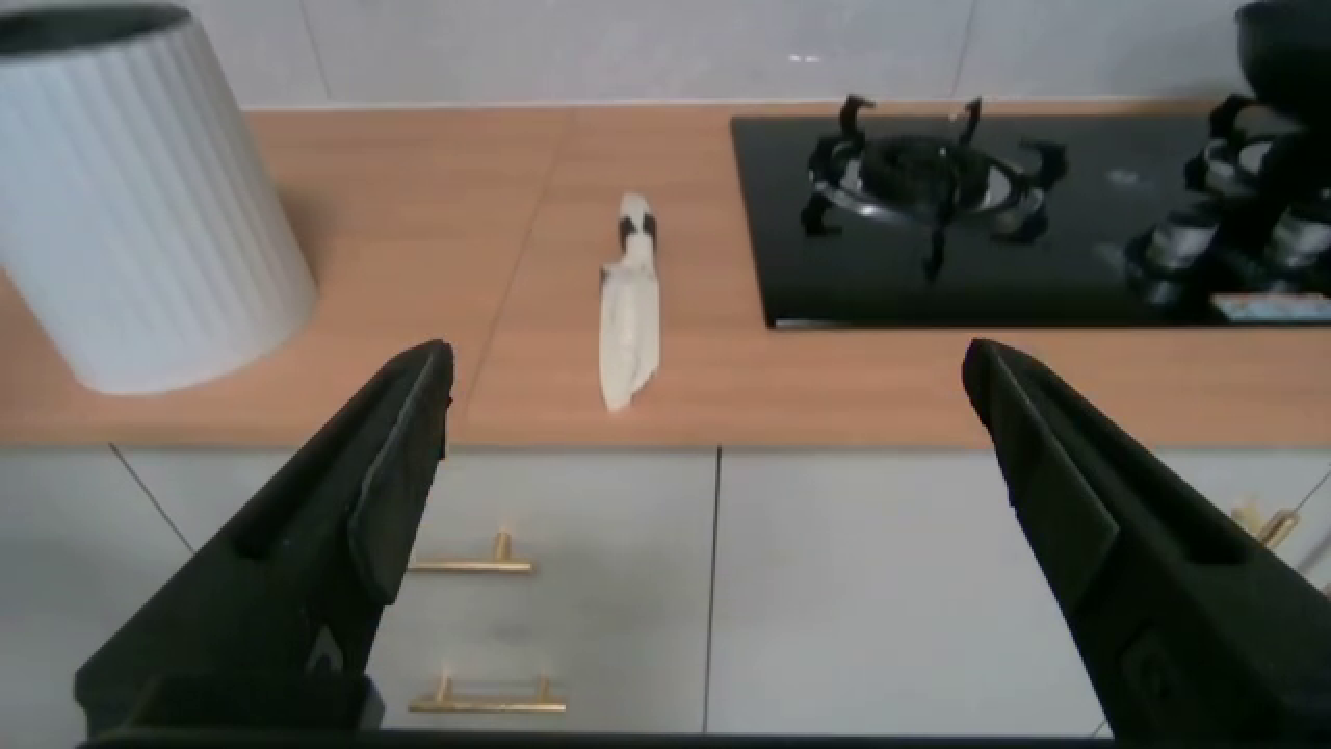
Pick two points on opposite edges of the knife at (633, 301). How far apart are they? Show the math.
Actual size ~ 4.0 cm
Edge pixels: (599, 301), (660, 301)
Apparent size = 660 - 599 = 61 px
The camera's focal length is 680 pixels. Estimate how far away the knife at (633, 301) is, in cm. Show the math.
Depth = focal length * actual size / apparent size = 680 * 4.0 / 61 = 44.6 cm
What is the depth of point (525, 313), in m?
0.464
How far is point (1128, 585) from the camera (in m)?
0.081
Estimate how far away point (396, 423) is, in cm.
9.8
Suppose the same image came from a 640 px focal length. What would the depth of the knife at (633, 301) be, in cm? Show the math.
Depth = focal length * actual size / apparent size = 640 * 4.0 / 61 = 42.0 cm
